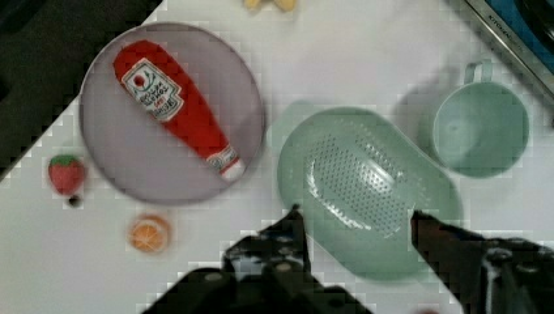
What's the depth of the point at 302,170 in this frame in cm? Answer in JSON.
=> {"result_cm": 53}
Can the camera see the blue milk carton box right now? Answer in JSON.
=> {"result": false}
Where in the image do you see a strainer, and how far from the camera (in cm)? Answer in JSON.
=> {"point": [366, 190], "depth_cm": 53}
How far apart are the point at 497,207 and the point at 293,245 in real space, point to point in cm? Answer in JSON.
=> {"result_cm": 55}
